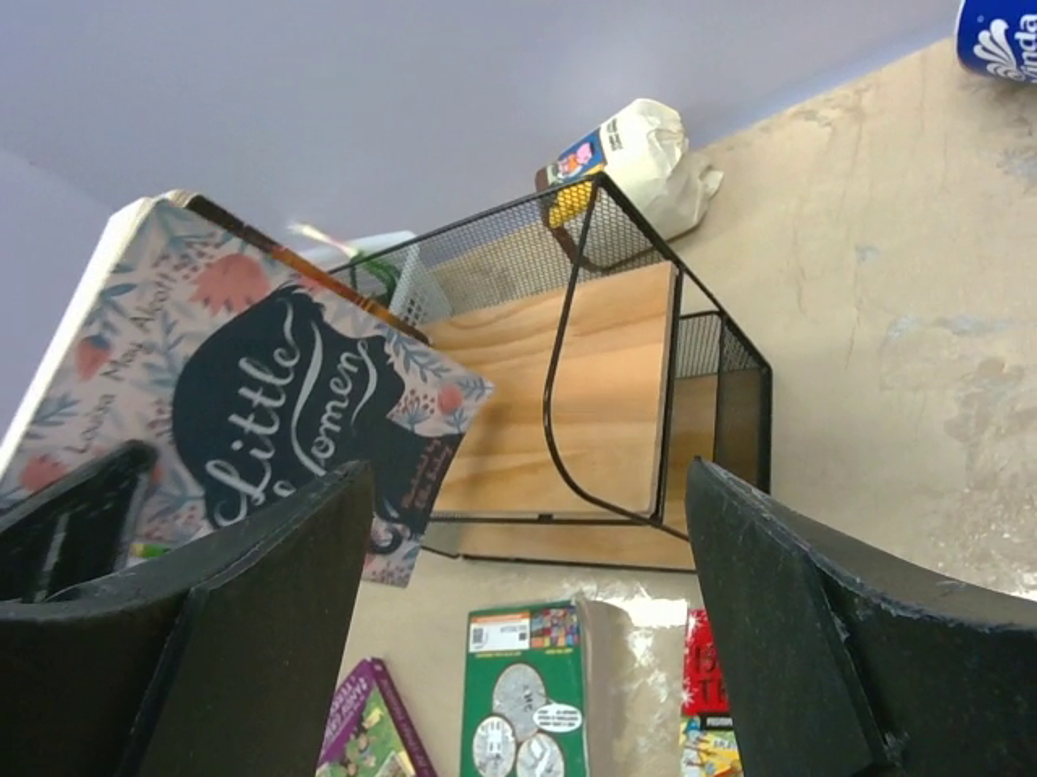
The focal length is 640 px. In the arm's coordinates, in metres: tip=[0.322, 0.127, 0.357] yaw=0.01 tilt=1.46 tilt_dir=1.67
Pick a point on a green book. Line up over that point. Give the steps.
Green book: pixel (527, 727)
Going straight down, the gripper lands at: (883, 662)
Offset right in the picture ≈ -0.250 m
Offset up in the picture ≈ -0.023 m
Picture right, in the arm's axes = (cos(yaw), sin(yaw)) = (cos(0.01), sin(0.01)) = (1.000, 0.010)
Picture up, in the arm's axes = (-sin(yaw), cos(yaw)) = (-0.010, 1.000)
Move = offset right × picture right + offset up × picture up = -0.250 × (1.000, 0.010) + (-0.023) × (-0.010, 1.000) = (-0.250, -0.025) m
New position = tip + move = (0.322, 0.127) + (-0.250, -0.025) = (0.072, 0.102) m
Length of the move = √((-0.250)² + (-0.025)²) = 0.251 m
Lined up already (within 0.02 m)? 0.251 ≥ 0.02, so no
